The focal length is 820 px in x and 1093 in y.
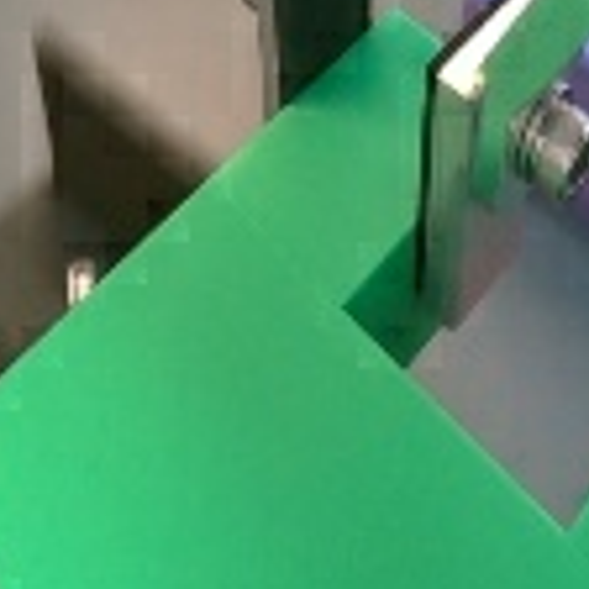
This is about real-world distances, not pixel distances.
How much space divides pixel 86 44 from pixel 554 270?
0.685 ft

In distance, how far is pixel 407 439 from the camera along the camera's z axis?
0.117 m

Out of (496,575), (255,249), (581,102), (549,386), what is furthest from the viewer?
(581,102)

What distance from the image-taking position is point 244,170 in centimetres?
14.4

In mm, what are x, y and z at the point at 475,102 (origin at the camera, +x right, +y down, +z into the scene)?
(25, -20, 114)

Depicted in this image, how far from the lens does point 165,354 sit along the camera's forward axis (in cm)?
12.7

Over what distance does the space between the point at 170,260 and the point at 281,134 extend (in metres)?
0.027

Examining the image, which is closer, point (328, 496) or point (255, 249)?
point (328, 496)

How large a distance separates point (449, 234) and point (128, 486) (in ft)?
0.186

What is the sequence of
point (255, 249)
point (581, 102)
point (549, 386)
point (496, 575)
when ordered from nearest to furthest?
1. point (496, 575)
2. point (255, 249)
3. point (549, 386)
4. point (581, 102)

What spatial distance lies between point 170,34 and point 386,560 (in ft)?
0.957

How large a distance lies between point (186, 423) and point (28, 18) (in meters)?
0.288

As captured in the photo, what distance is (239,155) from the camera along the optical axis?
14.6 cm

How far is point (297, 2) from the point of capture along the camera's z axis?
5.59 inches

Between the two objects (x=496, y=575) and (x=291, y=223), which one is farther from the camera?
(x=291, y=223)

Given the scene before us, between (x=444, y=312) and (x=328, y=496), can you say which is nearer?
(x=328, y=496)

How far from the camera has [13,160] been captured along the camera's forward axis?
12.71 inches

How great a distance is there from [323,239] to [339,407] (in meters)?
0.025

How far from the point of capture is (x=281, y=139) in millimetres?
147

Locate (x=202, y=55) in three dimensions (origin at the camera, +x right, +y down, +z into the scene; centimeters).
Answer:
(-3.9, -7.7, 36.2)

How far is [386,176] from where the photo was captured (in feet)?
0.464

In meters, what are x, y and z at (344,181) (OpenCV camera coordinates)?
(0.009, -0.014, 0.142)

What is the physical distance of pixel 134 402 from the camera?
123 mm
